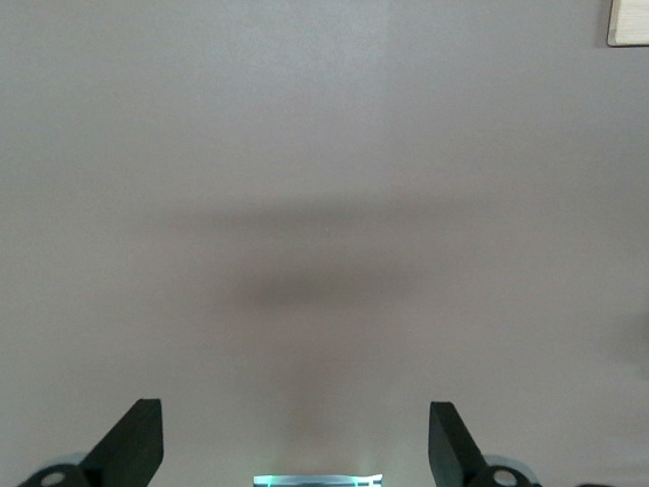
range to the spot at 441,333: 616 mm.
the spot at 441,333 to the spot at 600,35 straight line: 404 mm.
direct distance the spot at 1,242–the spot at 637,251: 820 mm.
deeper object, the spot at 131,395 vs the spot at 600,35: The spot at 131,395.
